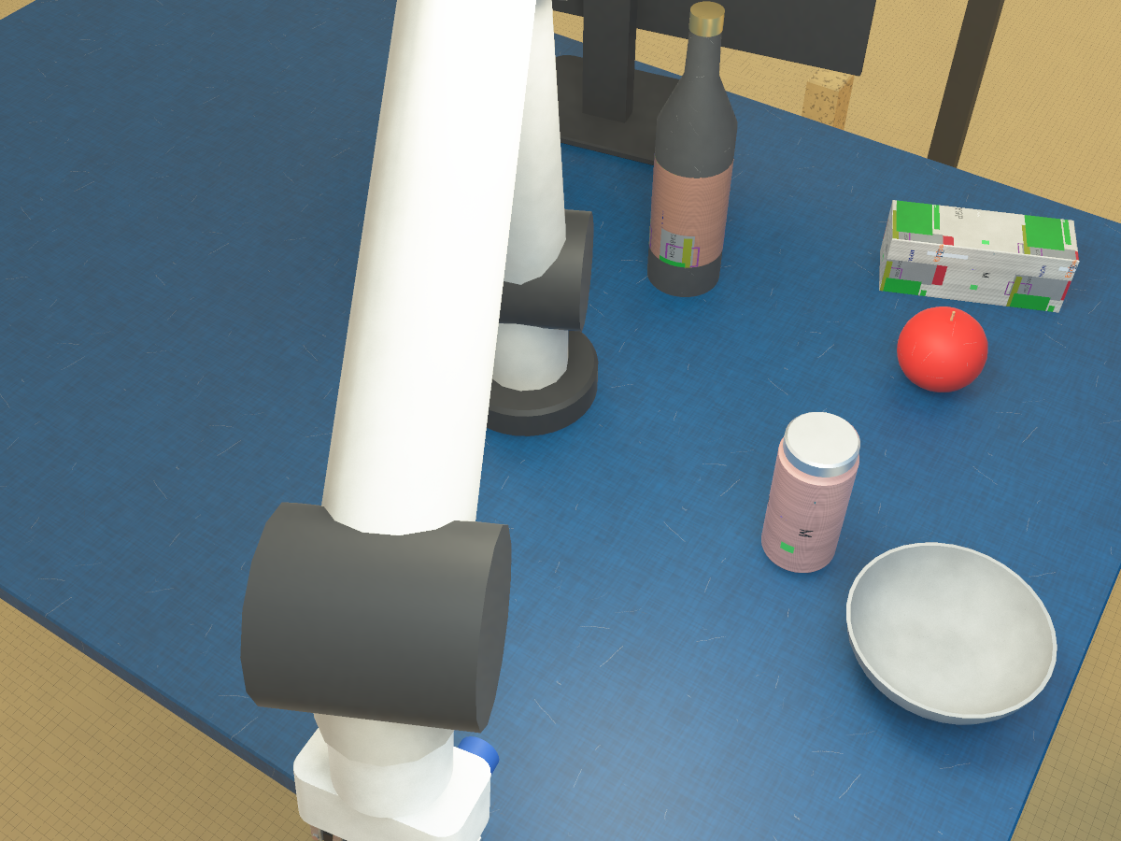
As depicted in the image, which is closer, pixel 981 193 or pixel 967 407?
pixel 967 407

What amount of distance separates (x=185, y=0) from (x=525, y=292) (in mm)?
929

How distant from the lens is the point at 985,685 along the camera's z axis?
961 millimetres

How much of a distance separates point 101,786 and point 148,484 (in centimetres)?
96.8

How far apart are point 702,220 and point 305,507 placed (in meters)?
0.685

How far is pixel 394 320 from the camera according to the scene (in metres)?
0.620

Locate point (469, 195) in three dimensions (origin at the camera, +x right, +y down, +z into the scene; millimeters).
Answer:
(-48, -117, 643)

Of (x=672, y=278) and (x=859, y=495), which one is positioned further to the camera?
(x=672, y=278)

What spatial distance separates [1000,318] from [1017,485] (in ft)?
0.726

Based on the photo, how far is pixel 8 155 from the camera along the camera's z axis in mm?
1440

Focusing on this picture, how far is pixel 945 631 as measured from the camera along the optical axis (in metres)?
0.995

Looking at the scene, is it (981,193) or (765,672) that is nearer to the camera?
(765,672)

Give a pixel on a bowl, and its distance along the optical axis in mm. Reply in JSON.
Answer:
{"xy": [950, 633], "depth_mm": 994}

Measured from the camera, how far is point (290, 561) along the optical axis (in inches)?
22.84

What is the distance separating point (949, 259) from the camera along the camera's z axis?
123.0 cm

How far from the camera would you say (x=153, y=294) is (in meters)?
1.276

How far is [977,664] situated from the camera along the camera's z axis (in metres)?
0.974

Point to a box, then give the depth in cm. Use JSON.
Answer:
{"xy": [978, 256], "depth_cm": 122.1}

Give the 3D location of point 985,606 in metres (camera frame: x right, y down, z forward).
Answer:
(0.343, 0.150, 0.994)
